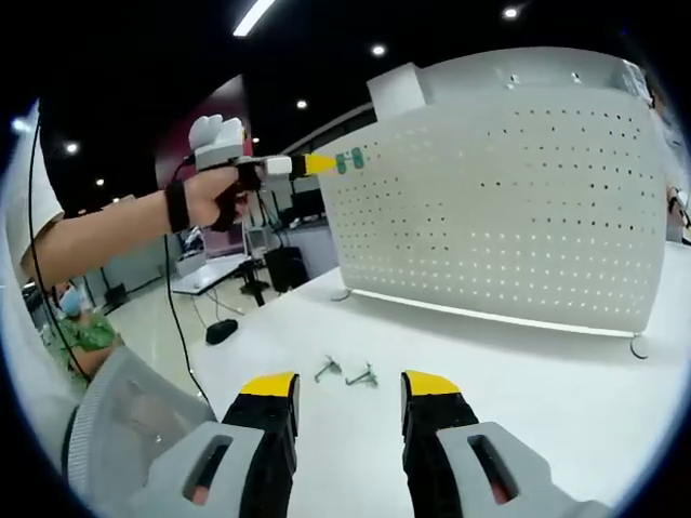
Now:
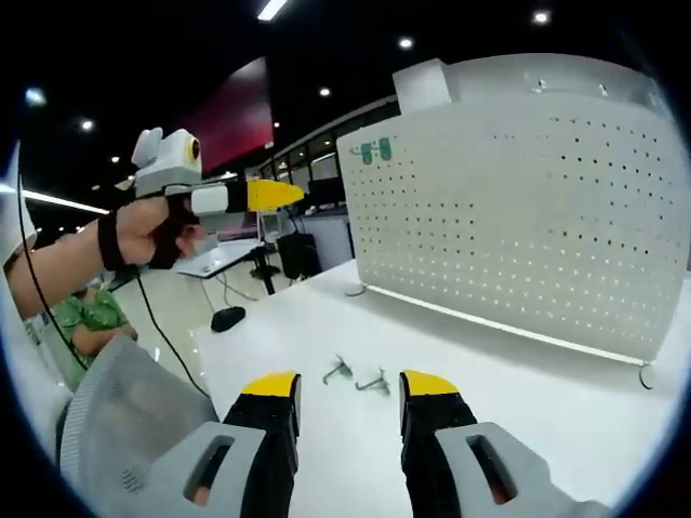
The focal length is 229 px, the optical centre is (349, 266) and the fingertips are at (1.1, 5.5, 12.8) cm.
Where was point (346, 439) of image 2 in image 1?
[339, 431]
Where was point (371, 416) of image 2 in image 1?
[362, 410]
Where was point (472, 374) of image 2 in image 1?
[458, 363]
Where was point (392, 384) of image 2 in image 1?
[379, 377]
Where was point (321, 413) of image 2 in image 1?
[315, 409]
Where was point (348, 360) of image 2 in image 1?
[337, 359]
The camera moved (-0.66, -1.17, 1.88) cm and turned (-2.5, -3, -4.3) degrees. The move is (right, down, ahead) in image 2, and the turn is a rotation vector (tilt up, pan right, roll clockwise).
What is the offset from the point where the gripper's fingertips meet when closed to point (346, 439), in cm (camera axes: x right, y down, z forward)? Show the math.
Match in image 1: (339, 431)
Lens distortion: too large to triangulate
Estimated depth ≈ 20.4 cm
Right of the camera ≈ -0.4 cm
Down from the camera ≈ 19.5 cm
Offset = (right, down, depth) − fingertips = (-0.4, 19.5, 20.4) − (1.1, 5.5, 12.8) = (-1.5, 14.0, 7.6) cm
Would closing now pinch that exact spot? no
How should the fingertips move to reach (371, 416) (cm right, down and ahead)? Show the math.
Match in image 1: (362, 410)
Lens distortion: too large to triangulate
Estimated depth ≈ 23.1 cm
Right of the camera ≈ 2.6 cm
Down from the camera ≈ 18.0 cm
Offset = (right, down, depth) − fingertips = (2.6, 18.0, 23.1) − (1.1, 5.5, 12.8) = (1.5, 12.5, 10.3) cm
Would closing now pinch that exact spot? no
